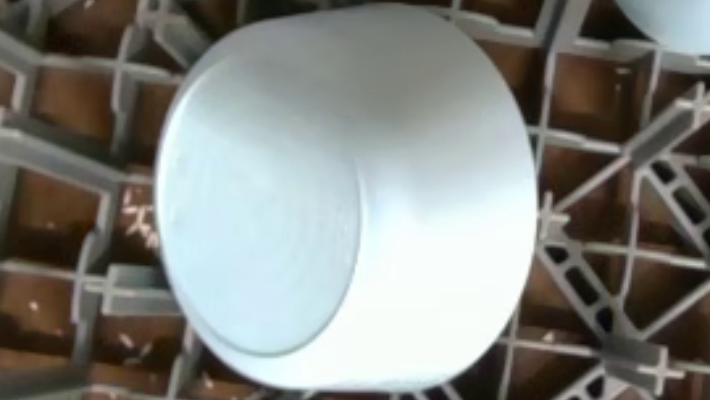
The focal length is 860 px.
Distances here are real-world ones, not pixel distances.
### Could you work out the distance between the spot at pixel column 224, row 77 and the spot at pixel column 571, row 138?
My estimate is 13.0 cm.

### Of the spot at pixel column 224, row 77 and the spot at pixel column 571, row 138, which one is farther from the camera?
The spot at pixel column 571, row 138 is the more distant one.

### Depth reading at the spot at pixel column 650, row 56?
Its depth is about 30.4 cm.

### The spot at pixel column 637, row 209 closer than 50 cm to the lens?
yep

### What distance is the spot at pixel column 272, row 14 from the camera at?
The camera is 32.3 cm from the spot at pixel column 272, row 14.

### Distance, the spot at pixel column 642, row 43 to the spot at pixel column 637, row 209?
Straight line: 6.1 cm.

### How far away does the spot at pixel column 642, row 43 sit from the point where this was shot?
Its depth is about 30.4 cm.

